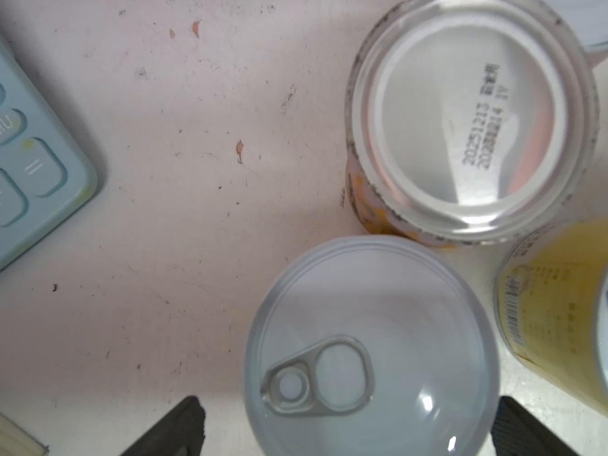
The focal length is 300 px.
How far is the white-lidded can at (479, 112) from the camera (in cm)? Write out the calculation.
True size ~ 6.6 cm
Endpoints: (345, 116), (598, 109)
Apparent size = sqrt((598 - 345)**2 + (116 - 109)**2) = 253 px
Distance = focal length * true size / apparent size = 300 * 6.6 / 253 = 7.8 cm
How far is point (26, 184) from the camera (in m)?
0.14
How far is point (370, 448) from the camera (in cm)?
8.4
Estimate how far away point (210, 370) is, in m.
0.15
